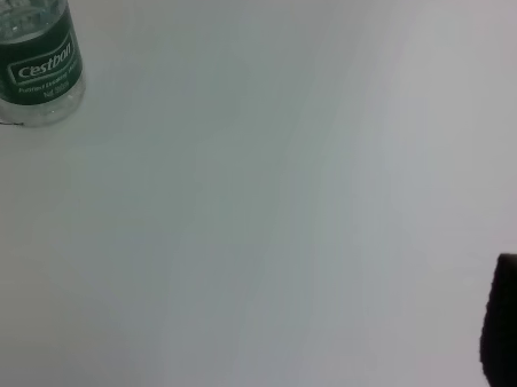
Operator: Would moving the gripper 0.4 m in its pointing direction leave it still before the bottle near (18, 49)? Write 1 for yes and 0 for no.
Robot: 0
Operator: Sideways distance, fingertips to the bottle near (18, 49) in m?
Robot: Left: 0.099 m
